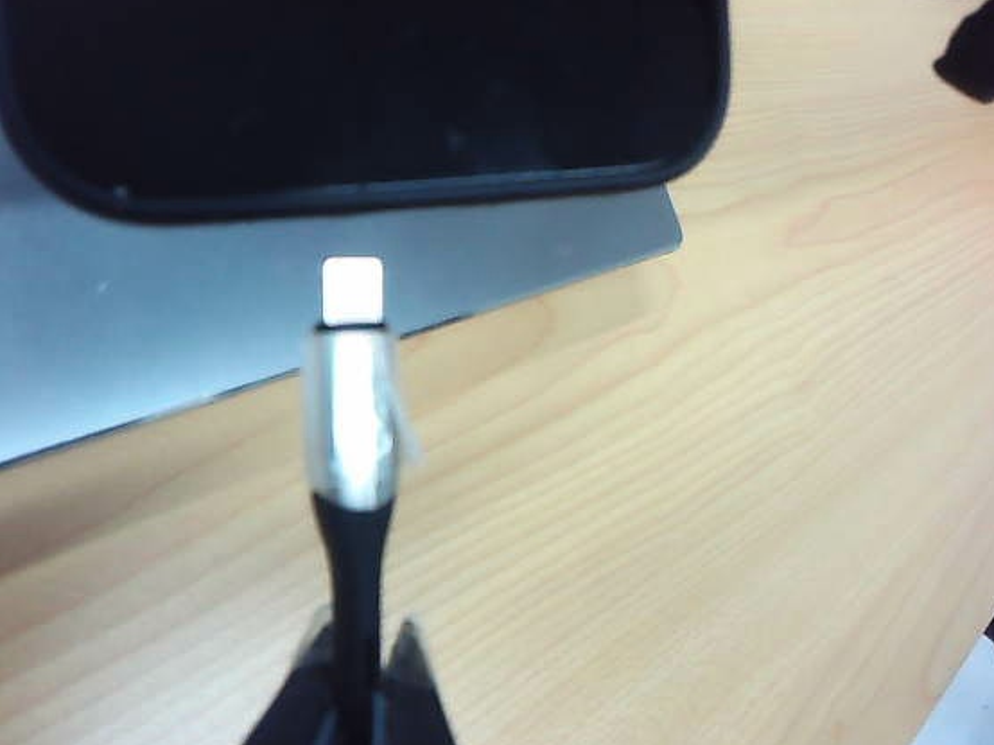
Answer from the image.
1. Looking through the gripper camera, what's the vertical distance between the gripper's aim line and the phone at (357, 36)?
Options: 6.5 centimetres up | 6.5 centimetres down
6.5 centimetres up
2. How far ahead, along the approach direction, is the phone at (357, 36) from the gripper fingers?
1.8 centimetres
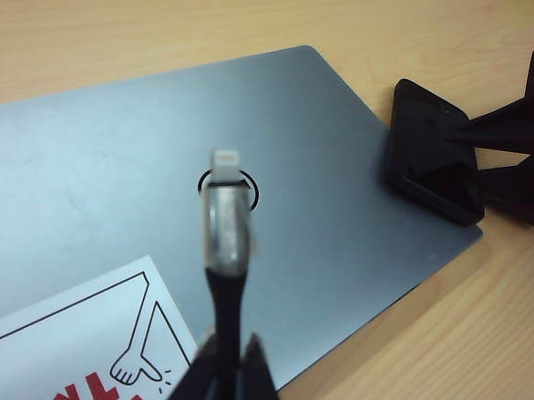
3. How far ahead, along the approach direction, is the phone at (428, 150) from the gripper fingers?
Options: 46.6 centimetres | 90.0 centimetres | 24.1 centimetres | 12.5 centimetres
24.1 centimetres
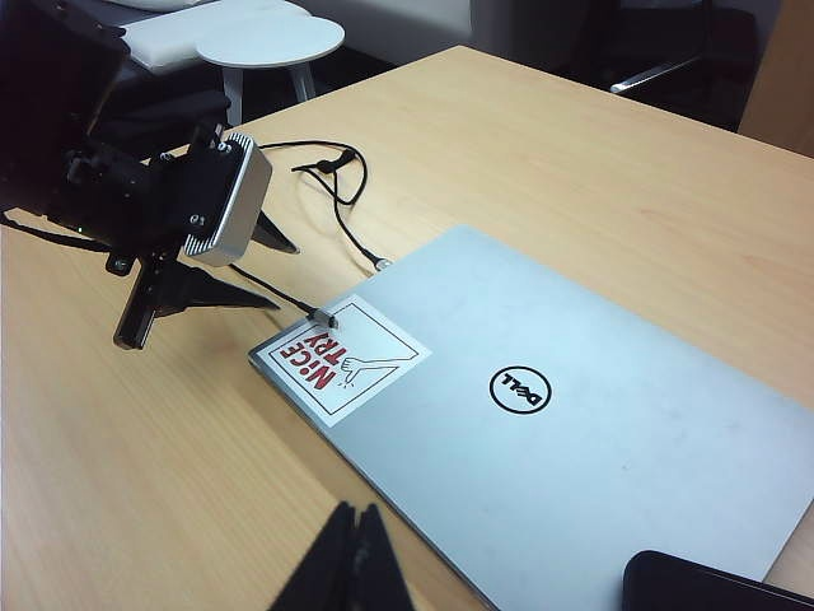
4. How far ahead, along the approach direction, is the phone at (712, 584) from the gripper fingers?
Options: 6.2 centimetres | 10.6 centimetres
10.6 centimetres
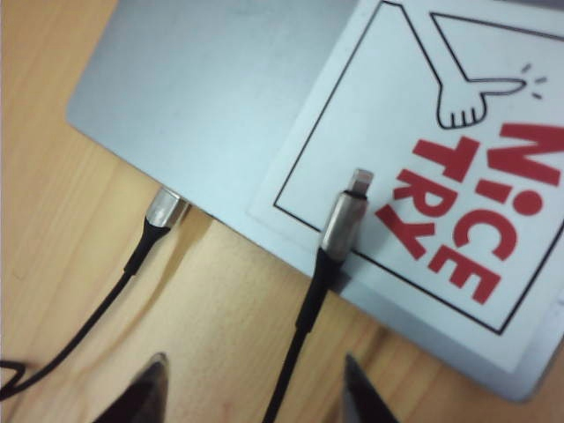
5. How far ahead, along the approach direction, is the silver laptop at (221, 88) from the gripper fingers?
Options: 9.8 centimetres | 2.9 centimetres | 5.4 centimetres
9.8 centimetres
